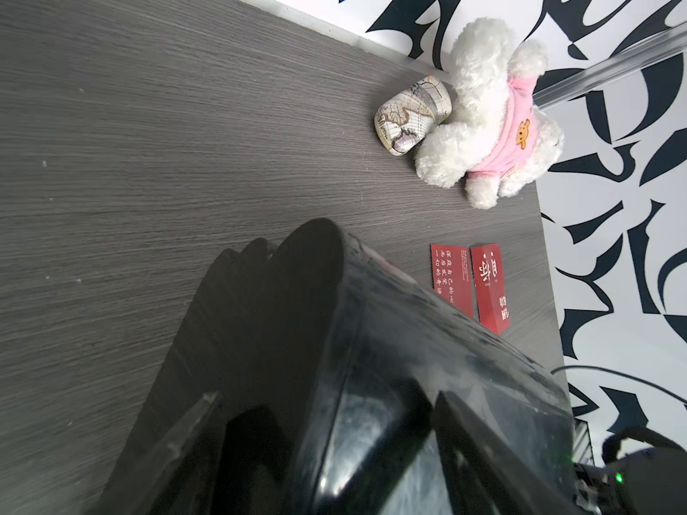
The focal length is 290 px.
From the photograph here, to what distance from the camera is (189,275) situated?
0.22 meters

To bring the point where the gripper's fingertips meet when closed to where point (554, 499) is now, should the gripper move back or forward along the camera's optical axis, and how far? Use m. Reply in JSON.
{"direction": "back", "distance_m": 0.037}

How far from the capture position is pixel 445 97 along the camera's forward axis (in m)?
0.40

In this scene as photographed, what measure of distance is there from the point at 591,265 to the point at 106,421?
893 millimetres

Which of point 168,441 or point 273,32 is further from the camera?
point 273,32

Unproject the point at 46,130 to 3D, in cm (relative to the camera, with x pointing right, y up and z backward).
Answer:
(-19.4, 7.8, -17.1)

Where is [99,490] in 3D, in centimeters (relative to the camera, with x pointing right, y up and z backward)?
(-15.5, -13.8, -17.6)

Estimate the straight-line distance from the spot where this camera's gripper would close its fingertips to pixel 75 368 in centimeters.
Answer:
18.0

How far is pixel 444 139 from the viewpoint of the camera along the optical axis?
0.37 metres

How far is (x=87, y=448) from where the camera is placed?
0.17 meters

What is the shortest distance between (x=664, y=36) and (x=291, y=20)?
0.72 metres

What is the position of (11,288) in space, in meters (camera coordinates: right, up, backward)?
(-0.196, -0.017, -0.157)

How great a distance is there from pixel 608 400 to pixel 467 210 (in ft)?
1.97

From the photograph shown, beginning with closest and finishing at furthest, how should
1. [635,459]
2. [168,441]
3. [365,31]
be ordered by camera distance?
[168,441] → [635,459] → [365,31]

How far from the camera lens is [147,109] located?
209mm

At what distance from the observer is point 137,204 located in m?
0.20

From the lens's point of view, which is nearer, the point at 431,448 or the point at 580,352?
the point at 431,448

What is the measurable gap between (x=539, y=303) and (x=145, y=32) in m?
0.77

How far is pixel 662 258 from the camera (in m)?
0.62

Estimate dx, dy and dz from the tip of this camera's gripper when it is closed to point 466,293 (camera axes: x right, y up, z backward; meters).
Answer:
(0.199, -0.004, -0.375)

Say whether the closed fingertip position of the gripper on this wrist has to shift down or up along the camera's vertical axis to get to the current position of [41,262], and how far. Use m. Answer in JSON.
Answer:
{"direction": "up", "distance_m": 0.044}

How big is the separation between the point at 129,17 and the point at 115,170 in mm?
117

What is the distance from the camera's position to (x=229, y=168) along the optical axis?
0.25 metres

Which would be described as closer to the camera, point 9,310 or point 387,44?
point 9,310

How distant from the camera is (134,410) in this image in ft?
0.62

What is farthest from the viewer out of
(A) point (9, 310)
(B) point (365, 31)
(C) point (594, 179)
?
(C) point (594, 179)

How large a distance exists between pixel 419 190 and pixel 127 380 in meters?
0.38
